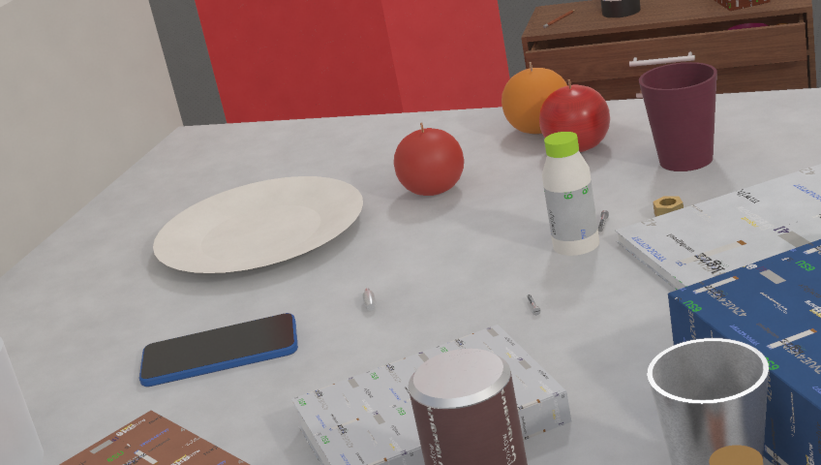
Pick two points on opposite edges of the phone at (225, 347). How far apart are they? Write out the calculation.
Actual span ~ 14.0 cm
Edges: (140, 367), (295, 332)
Apparent span = sqrt((295 - 140)**2 + (367 - 332)**2) = 159 px
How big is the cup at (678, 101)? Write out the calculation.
Actual span ~ 11.3 cm
Edges: (678, 63), (678, 170)
Apparent span = 170 - 63 = 107 px
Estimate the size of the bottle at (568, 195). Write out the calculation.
Actual span ~ 11.5 cm
Edges: (560, 132), (577, 253)
Apparent span = sqrt((577 - 560)**2 + (253 - 132)**2) = 122 px
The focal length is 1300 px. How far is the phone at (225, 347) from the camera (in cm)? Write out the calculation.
Distance from the camera = focal length * actual span / apparent span = 1300 * 14.0 / 159 = 114.5 cm
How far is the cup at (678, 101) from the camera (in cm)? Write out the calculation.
Distance from the camera = focal length * actual span / apparent span = 1300 * 11.3 / 107 = 137.3 cm
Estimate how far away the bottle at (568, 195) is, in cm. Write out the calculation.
Distance from the camera = focal length * actual span / apparent span = 1300 * 11.5 / 122 = 122.5 cm
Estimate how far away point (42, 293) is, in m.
1.348
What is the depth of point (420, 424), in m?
0.818
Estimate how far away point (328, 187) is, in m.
1.426
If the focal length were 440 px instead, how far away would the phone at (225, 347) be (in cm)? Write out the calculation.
Distance from the camera = focal length * actual span / apparent span = 440 * 14.0 / 159 = 38.7 cm
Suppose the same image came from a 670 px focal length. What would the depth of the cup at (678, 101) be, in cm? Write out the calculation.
Distance from the camera = focal length * actual span / apparent span = 670 * 11.3 / 107 = 70.8 cm
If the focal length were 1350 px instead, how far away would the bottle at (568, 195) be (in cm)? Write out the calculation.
Distance from the camera = focal length * actual span / apparent span = 1350 * 11.5 / 122 = 127.3 cm
